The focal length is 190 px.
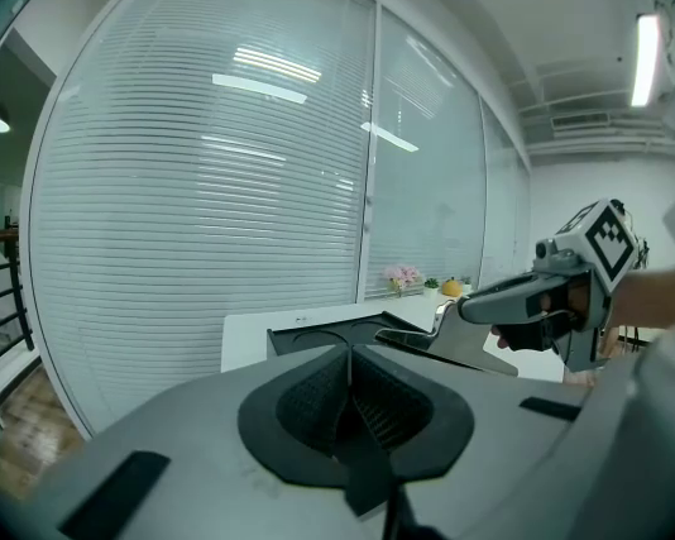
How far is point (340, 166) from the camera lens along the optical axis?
1.834ft

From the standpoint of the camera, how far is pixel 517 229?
153.0 centimetres

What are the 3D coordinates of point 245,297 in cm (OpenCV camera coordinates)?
(-25.0, 7.8, 49.5)

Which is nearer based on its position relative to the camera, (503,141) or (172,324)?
(172,324)

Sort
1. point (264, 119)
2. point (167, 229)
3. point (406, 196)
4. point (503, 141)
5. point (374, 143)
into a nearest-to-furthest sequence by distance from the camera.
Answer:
point (167, 229), point (264, 119), point (374, 143), point (406, 196), point (503, 141)

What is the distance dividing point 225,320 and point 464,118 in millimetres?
1608

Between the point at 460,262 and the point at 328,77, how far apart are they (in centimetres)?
108.9

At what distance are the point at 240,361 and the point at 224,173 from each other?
43.6 centimetres

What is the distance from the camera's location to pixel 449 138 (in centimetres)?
79.8

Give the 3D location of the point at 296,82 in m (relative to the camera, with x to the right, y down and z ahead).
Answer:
(-0.136, -0.585, 0.434)

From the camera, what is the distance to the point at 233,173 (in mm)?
423

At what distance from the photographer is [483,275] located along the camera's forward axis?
3.806 ft

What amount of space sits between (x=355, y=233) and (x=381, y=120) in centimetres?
46.1

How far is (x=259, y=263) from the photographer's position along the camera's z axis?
0.499 meters

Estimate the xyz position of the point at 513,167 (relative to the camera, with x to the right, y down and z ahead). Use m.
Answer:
(1.855, -1.041, 1.380)

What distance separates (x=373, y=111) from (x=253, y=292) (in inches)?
29.57

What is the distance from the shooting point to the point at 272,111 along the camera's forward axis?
1.407 ft

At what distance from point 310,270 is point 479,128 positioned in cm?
156.6

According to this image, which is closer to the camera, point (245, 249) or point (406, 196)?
point (245, 249)

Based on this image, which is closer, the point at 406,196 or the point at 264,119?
the point at 264,119

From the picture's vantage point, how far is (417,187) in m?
0.726

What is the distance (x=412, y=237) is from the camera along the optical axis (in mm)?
751

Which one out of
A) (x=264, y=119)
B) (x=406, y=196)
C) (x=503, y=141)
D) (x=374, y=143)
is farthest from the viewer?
(x=503, y=141)
